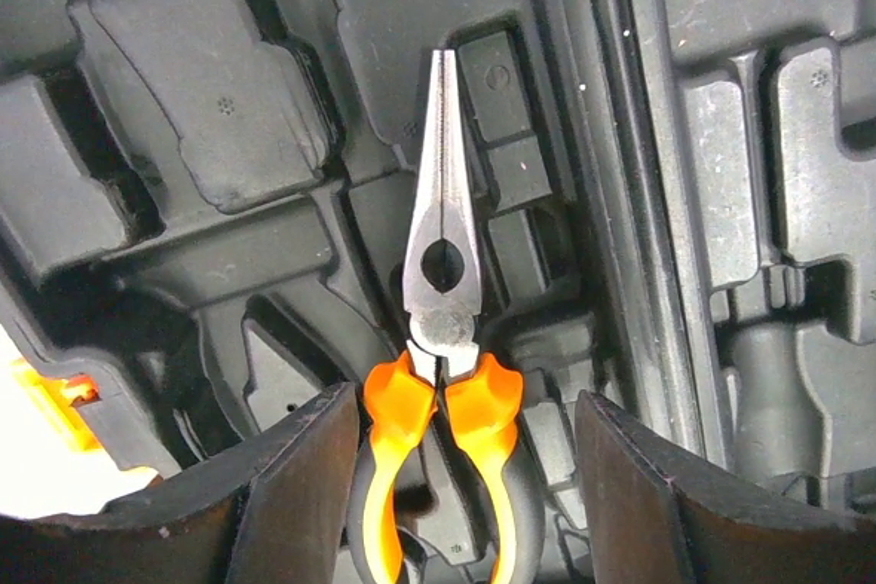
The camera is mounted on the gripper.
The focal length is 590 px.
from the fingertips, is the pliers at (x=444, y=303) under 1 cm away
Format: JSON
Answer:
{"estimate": false}
